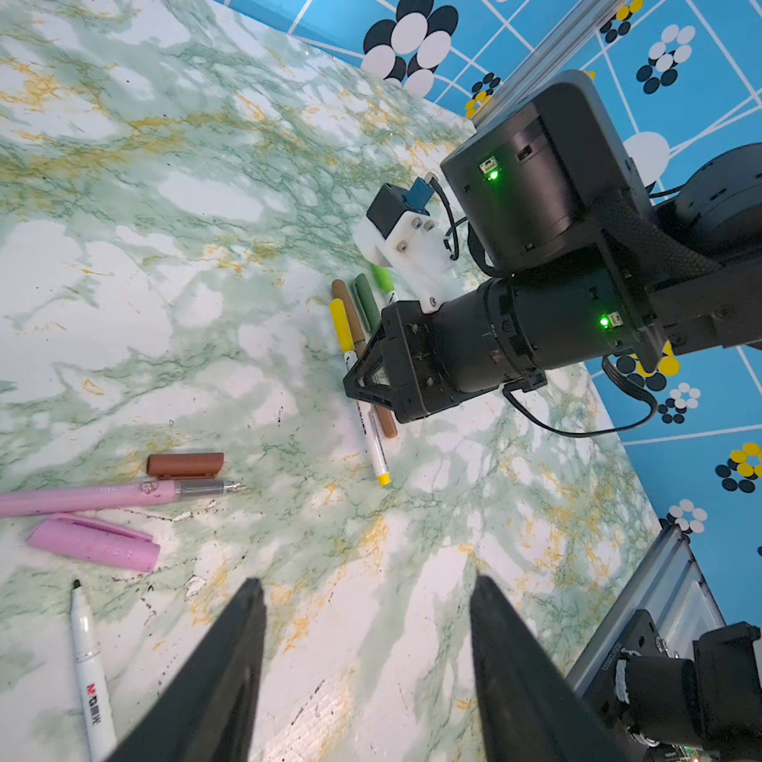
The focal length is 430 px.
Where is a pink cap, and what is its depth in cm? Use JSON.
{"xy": [83, 538], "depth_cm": 20.7}
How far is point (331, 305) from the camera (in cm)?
36.4
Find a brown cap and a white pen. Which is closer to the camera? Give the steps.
Brown cap: pixel (172, 464), depth: about 24.5 cm
White pen: pixel (92, 681), depth: about 19.3 cm
Compare the depths: 19.3 < 24.5
Closer to the camera: white pen
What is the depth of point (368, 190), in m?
0.492
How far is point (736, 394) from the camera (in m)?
0.594
